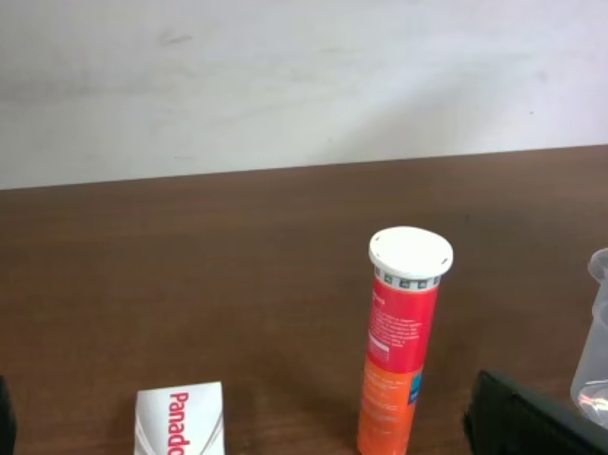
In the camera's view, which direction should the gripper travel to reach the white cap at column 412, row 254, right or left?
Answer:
right
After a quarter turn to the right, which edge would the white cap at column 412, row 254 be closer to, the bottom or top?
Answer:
bottom
